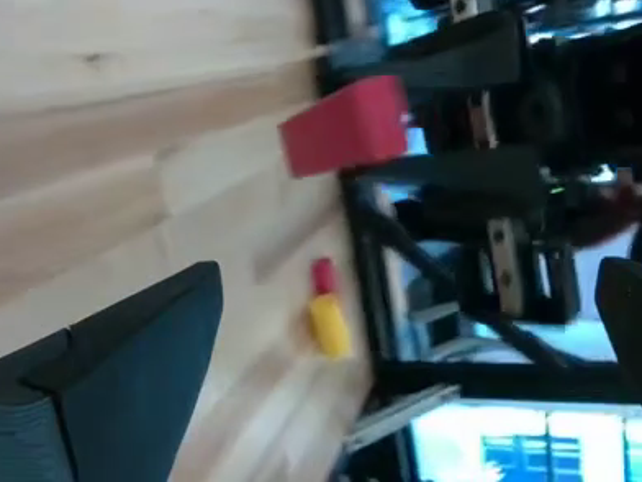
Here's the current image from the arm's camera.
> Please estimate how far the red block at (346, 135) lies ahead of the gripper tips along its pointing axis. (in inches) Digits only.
2.6
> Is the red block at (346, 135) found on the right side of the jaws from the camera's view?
No
